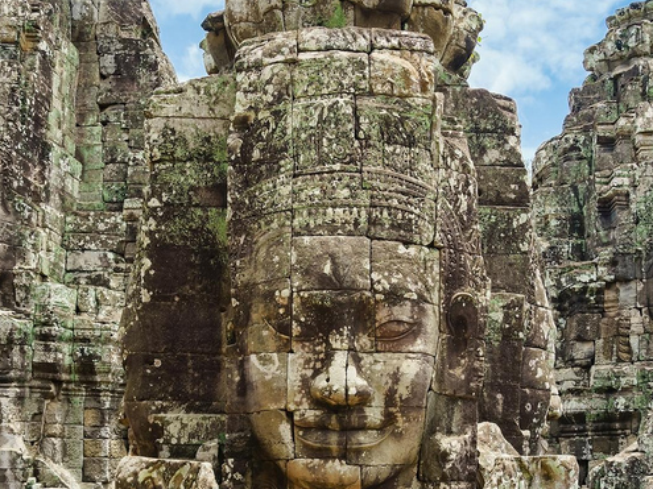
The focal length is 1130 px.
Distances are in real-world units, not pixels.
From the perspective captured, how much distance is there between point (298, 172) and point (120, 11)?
10.5 m

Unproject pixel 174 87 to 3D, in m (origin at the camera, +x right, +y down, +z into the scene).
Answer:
(-0.99, -1.02, 7.33)

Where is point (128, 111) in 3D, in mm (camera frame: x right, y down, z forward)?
(-2758, -1857, 15711)

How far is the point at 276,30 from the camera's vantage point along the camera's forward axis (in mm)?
7169

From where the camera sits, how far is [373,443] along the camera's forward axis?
6.22 meters

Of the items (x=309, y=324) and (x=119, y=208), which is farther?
(x=119, y=208)

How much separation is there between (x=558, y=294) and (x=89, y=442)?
8627 mm

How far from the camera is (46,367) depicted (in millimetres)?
14152

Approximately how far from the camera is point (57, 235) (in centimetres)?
1500

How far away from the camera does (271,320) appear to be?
632 cm

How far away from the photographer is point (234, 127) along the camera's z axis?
6.84 metres

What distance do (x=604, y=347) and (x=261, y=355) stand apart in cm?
1366

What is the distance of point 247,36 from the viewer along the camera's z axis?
24.2 ft

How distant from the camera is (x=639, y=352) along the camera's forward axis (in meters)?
18.5

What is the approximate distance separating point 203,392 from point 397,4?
2.70 m

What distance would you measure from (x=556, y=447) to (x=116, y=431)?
799cm

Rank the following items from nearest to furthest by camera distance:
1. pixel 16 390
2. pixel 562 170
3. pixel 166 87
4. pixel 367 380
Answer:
pixel 367 380
pixel 166 87
pixel 16 390
pixel 562 170

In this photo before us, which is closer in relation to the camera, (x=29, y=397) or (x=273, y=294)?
(x=273, y=294)

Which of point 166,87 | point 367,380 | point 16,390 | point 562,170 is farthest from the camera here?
point 562,170

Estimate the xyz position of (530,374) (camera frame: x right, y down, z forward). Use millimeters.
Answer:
(1374, 878, 7590)

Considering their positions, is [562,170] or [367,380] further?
[562,170]

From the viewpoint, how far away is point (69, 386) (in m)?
14.5

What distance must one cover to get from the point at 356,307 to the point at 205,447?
4.18 ft
